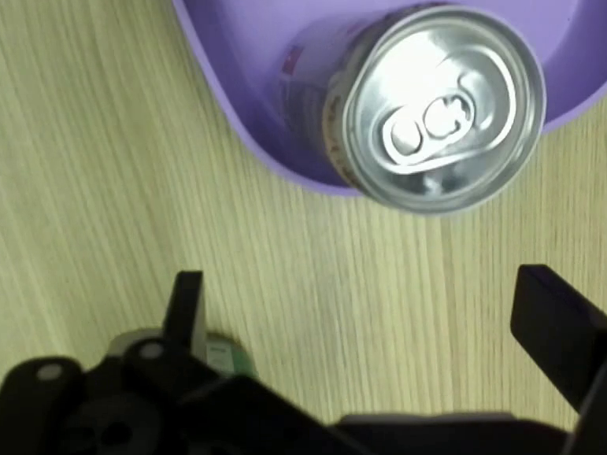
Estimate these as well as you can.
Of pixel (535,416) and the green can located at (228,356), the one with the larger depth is pixel (535,416).
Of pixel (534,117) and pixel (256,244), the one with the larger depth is pixel (256,244).
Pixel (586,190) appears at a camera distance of 11.6 in.
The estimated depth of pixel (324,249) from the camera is 10.8 in.
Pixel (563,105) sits 10.2 in from the camera.
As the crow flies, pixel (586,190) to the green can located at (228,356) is 7.5 in.
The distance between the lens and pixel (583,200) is 11.7 in.
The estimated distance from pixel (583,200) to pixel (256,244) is 6.4 in.
